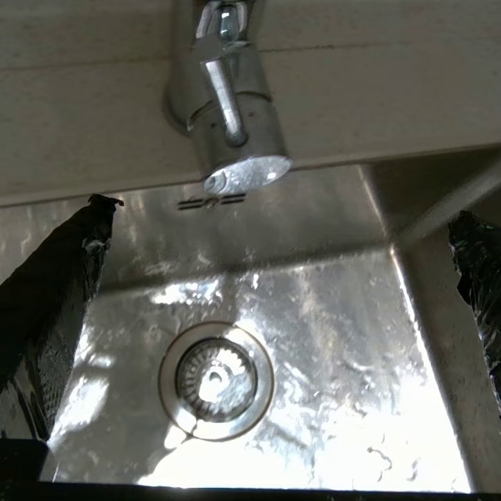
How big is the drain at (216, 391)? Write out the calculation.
True size ≈ 11.3 cm
Endpoints: (216, 323), (216, 440)
Size in the image = 440 - 323 = 117 px
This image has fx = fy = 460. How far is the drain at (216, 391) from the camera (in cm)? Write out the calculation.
Distance = focal length * true size / size in the image = 460 * 11.3 / 117 = 44.4 cm
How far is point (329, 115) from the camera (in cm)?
33.1
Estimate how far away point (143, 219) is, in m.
0.336
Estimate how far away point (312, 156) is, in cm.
32.0
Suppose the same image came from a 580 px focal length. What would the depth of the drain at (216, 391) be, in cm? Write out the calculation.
Distance = focal length * true size / size in the image = 580 * 11.3 / 117 = 56.0 cm
